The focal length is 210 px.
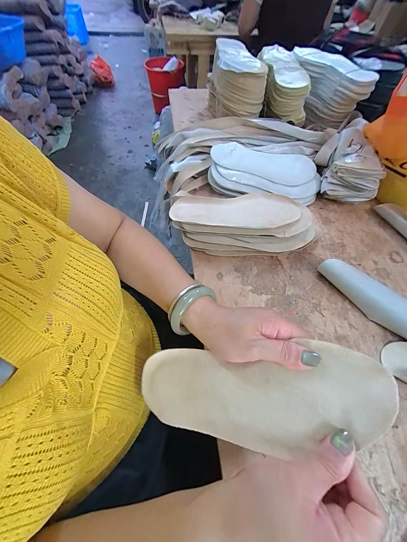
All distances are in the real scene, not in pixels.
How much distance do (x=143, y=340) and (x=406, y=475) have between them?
0.365 m

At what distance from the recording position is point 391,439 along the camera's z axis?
272 mm

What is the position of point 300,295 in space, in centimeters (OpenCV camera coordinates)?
(16.7, 4.2, 36.9)

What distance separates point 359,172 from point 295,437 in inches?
18.93

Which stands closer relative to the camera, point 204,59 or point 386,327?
point 386,327

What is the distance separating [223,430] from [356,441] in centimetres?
11.1

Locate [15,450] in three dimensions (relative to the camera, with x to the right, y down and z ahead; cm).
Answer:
(-12.1, 11.6, 13.6)

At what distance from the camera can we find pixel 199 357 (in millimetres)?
242

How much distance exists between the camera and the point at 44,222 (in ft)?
0.613

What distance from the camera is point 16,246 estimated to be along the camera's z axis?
0.160m

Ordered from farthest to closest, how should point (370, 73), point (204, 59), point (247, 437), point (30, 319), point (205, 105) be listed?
1. point (204, 59)
2. point (205, 105)
3. point (370, 73)
4. point (247, 437)
5. point (30, 319)

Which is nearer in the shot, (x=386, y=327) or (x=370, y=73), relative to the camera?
(x=386, y=327)

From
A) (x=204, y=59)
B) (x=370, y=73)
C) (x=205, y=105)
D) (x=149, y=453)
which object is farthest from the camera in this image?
(x=204, y=59)

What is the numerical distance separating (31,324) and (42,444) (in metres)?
0.084

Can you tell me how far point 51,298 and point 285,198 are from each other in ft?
1.348

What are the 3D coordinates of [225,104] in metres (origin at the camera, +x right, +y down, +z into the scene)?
(0.055, -0.421, 0.546)

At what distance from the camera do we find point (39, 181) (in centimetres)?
20.0

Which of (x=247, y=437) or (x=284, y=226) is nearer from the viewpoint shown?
(x=247, y=437)

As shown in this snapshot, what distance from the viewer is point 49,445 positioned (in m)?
0.152

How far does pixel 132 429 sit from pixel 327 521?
0.728 feet

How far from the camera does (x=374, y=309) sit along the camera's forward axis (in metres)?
0.345

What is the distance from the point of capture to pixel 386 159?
45.2 centimetres

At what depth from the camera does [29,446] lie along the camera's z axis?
14.3cm
